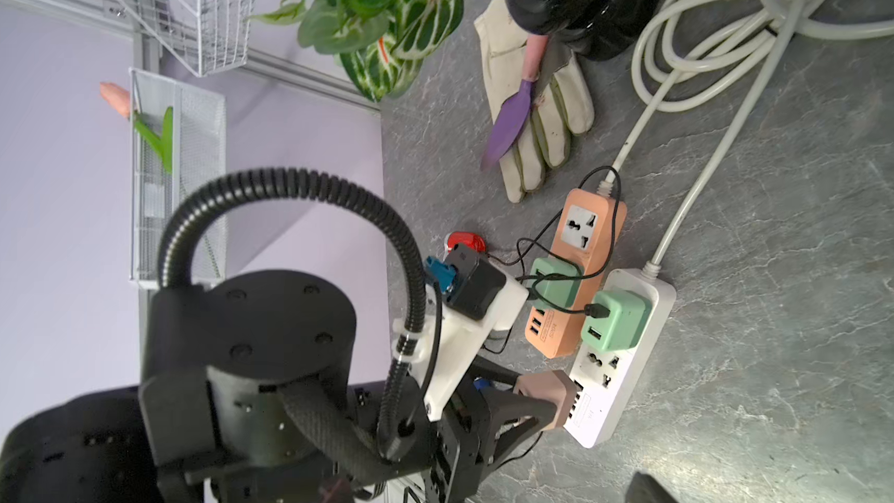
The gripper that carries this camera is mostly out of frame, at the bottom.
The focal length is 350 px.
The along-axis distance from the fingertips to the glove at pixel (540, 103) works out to 15.2 in.
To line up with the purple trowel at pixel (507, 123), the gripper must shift right.
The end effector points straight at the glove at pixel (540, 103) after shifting 2.3 in to the right and 3.7 in up.
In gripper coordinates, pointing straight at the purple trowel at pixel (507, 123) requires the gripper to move up.
